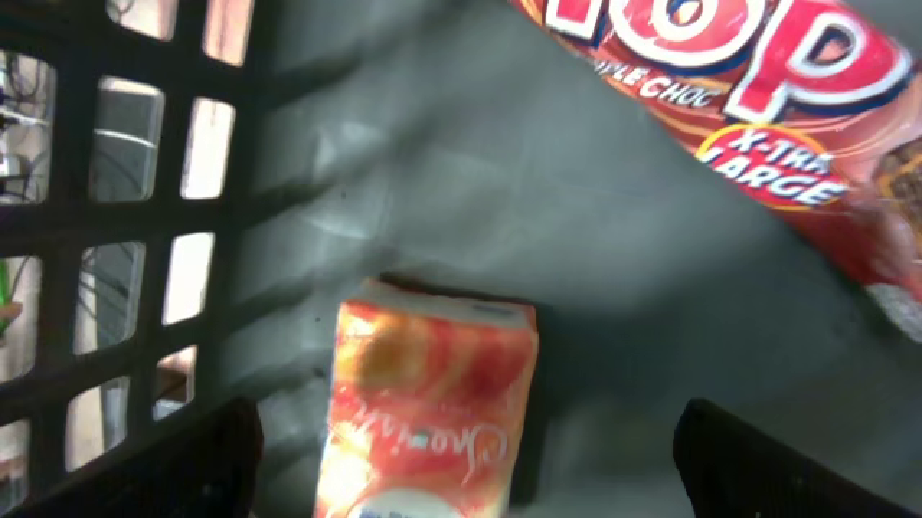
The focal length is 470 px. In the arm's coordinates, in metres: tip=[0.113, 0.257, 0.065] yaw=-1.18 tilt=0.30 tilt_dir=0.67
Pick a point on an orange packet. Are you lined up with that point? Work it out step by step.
Orange packet: at (437, 353)
Going straight down, the gripper lands at: (467, 379)
Gap right in the image ~ -0.007 m
Gap up in the image ~ 0.006 m
Image right, in the arm's axes = (cos(yaw), sin(yaw)) = (cos(-1.18), sin(-1.18)) = (0.381, -0.925)
Image up, in the arm's axes = (-sin(yaw), cos(yaw)) = (0.925, 0.381)
Move = gap right * image right + gap up * image up = -0.007 * (0.381, -0.925) + 0.006 * (0.925, 0.381) = (0.003, 0.009) m
Goal = tip + move = (0.113, 0.257) + (0.003, 0.009) = (0.116, 0.266) m
Distance to move = sqrt(0.003**2 + 0.009**2) = 0.009 m
Lined up (within 0.02 m)? 0.009 < 0.02, so yes
